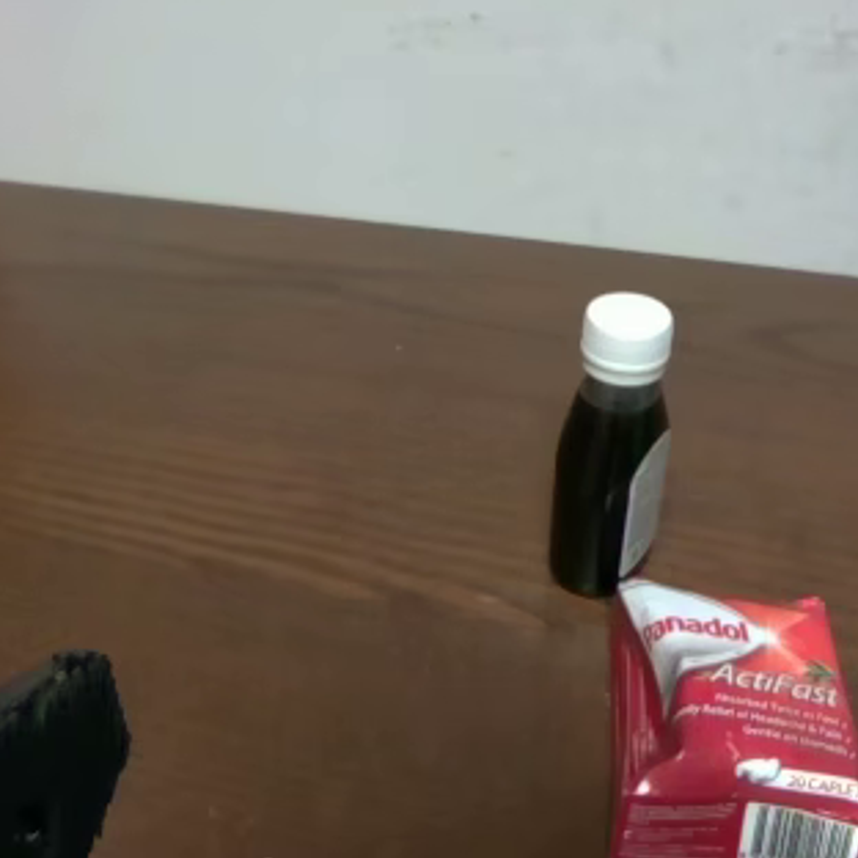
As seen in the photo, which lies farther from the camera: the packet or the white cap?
the white cap

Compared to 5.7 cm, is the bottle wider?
no

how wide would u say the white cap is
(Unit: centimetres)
approx. 2.8 cm

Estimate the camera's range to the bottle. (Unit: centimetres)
approx. 31.0 cm

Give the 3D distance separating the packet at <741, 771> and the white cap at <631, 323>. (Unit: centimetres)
approx. 13.7 cm

